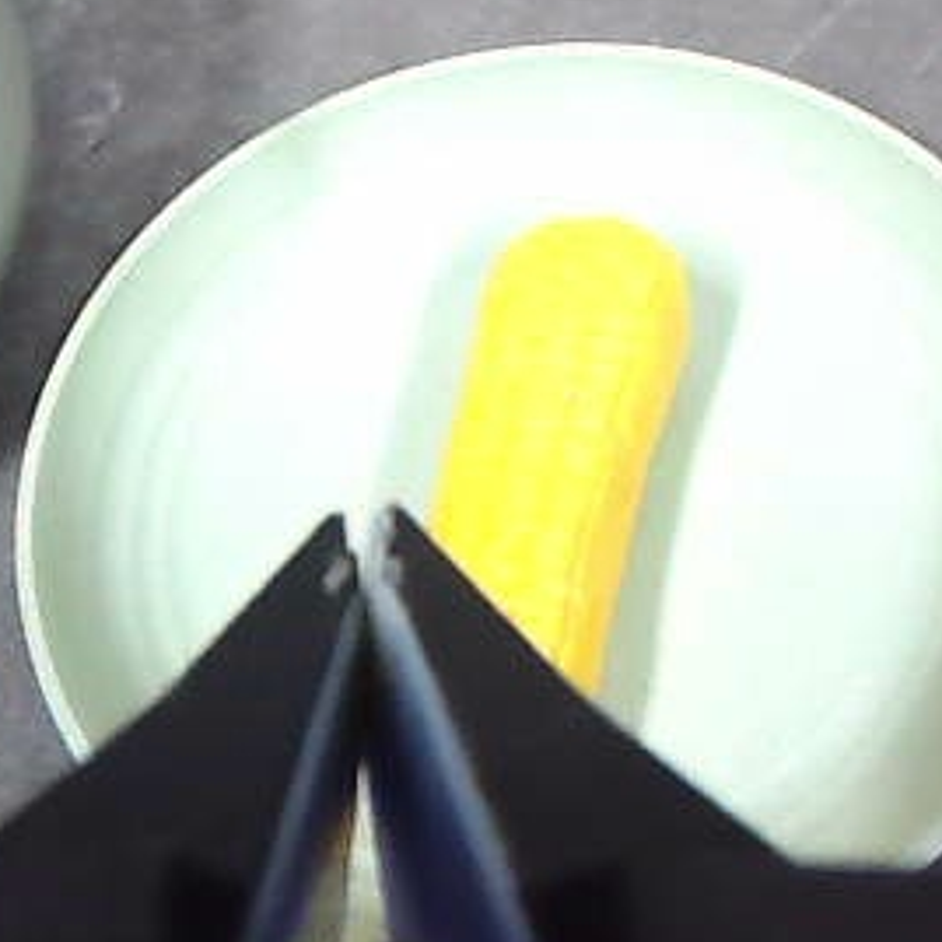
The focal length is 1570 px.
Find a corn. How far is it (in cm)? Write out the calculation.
Pixel: (586, 306)
Edge pixels: (458, 416), (644, 465)
Apparent size = √((644 - 458)² + (465 - 416)²) = 192 px
Real size ≈ 3.5 cm
Depth = focal length × real size / apparent size = 1570 × 3.5 / 192 = 28.6 cm
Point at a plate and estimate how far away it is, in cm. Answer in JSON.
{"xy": [866, 565], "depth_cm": 29.1}
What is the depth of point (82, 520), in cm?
31.5
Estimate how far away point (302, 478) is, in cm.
32.6
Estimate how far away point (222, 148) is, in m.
0.394
